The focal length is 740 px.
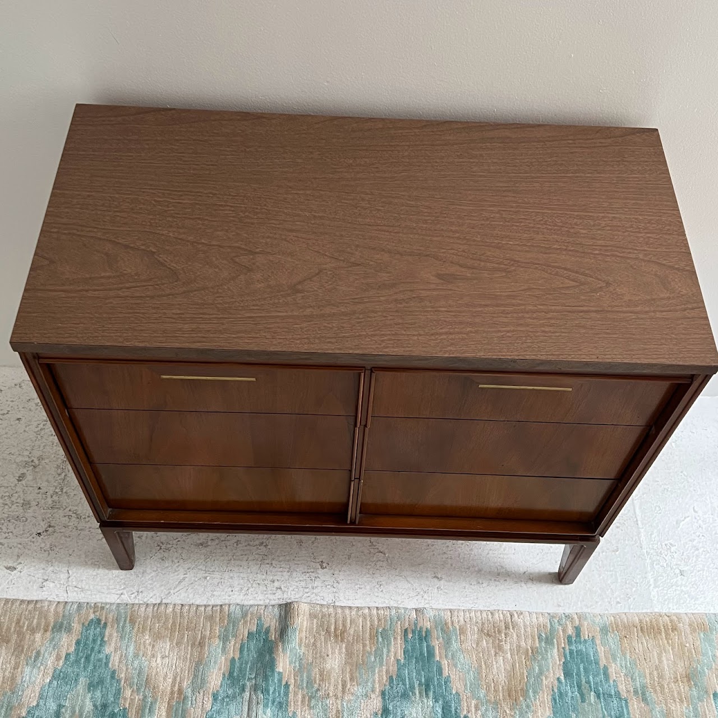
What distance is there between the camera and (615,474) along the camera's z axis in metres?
1.05

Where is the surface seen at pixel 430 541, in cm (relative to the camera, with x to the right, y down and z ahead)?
(13, 34, 137)

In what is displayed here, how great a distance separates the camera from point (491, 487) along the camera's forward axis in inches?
42.9

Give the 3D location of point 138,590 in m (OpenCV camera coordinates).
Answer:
(-0.38, 0.40, 1.28)

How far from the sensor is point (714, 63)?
3.36 feet

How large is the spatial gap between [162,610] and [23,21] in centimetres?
92

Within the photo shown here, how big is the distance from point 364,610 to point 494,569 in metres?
0.25

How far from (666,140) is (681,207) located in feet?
0.50

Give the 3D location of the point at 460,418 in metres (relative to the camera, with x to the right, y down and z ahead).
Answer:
(0.13, 0.08, 0.95)

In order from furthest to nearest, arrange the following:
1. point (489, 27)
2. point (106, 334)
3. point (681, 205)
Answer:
point (681, 205) > point (489, 27) > point (106, 334)

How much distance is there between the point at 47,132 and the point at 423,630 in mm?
998

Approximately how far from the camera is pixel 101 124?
1.02 metres

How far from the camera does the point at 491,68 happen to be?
1.04 meters

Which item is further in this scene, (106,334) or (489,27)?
(489,27)

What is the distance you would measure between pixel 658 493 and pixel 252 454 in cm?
85

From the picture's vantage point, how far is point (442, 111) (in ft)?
3.60

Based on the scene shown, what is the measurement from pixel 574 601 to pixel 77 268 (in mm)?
988

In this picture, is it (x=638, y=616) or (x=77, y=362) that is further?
(x=638, y=616)

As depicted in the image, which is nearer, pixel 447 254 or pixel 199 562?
pixel 447 254

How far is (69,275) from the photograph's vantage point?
885 millimetres

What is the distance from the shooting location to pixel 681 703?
1207 mm

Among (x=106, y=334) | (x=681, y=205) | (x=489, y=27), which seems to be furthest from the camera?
(x=681, y=205)

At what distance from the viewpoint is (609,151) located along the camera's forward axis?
1.05 meters
